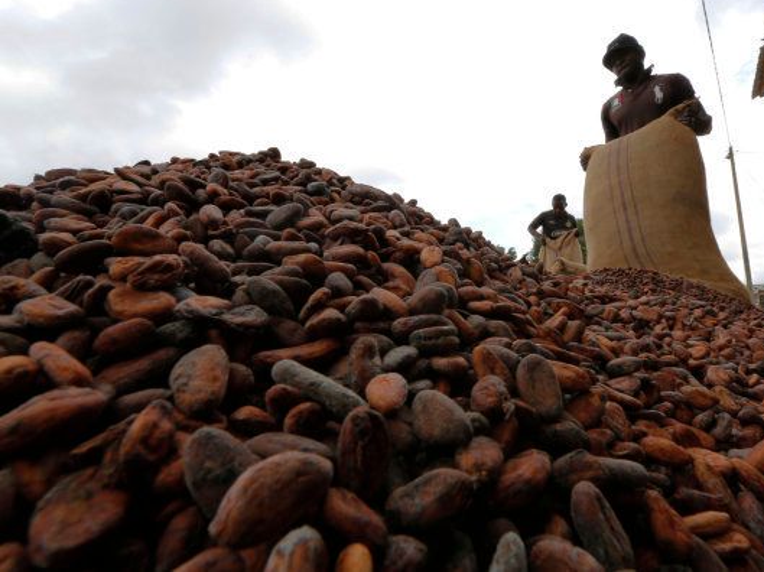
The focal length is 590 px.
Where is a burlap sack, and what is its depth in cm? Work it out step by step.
Location: (654, 207)
Edges: (620, 137), (743, 299)
Size in pixels = √((743 − 620)² + (299 − 137)²) = 203 px
Real size ≈ 92.0 cm
Depth = focal length × real size / size in pixels = 590 × 92.0 / 203 = 267.4 cm
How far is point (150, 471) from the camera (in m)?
0.781
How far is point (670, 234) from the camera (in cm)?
259.7
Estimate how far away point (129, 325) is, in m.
0.869
